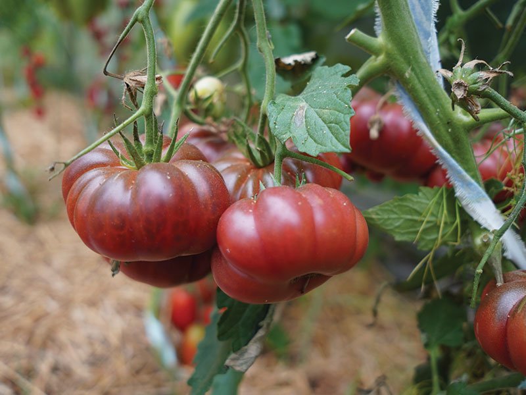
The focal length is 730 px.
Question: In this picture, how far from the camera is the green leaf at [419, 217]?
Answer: 0.502 m.

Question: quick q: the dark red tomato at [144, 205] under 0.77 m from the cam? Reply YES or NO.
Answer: YES.

